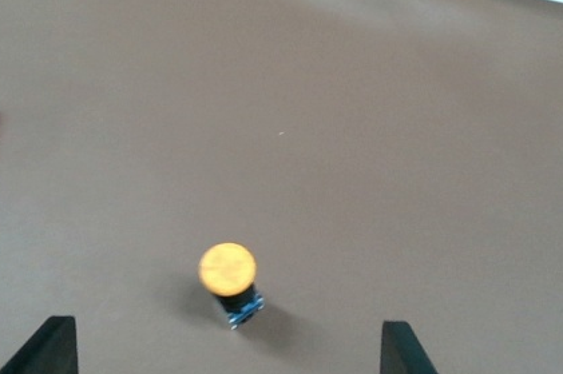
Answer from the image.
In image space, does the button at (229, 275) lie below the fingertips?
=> No.
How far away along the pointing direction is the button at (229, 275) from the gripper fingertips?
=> The button at (229, 275) is 17.6 cm ahead.
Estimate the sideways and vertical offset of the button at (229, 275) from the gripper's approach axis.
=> It's 1.2 cm left and 3.4 cm down in the gripper's frame.
